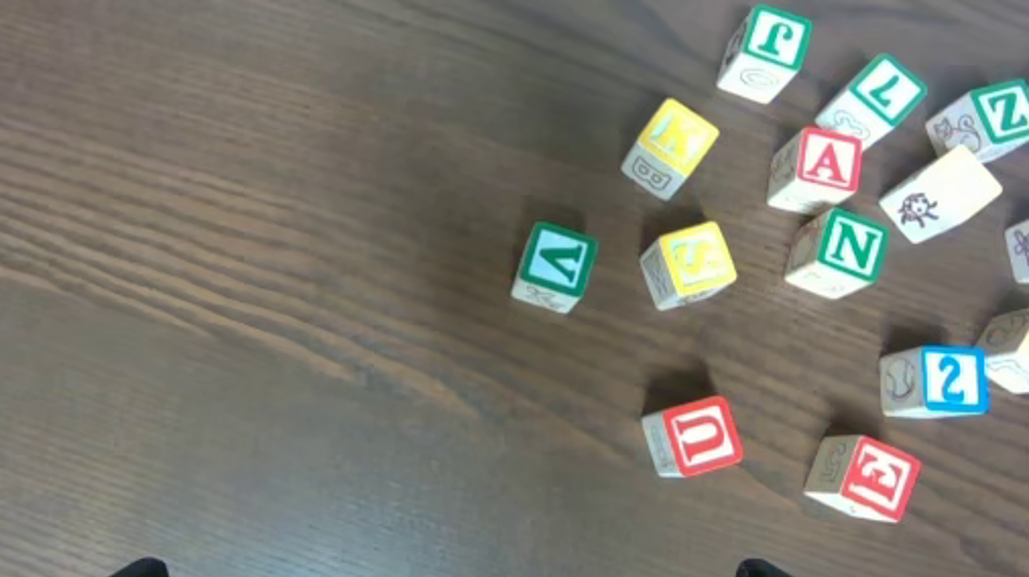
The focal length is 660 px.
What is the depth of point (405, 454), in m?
0.317
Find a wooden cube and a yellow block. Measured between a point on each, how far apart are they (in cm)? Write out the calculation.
Wooden cube: at (694, 443), depth ≈ 29.0 cm
Yellow block: at (680, 135), depth ≈ 31.2 cm
Difference across the image ≈ 14.4 cm
Depth difference = 31.2 - 29.0 = 2.2 cm
Distance = √(difference across the image² + depth difference²) = √(14.4² + 2.2²) = 14.6 cm
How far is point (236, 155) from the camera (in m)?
0.339
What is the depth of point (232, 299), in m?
0.327
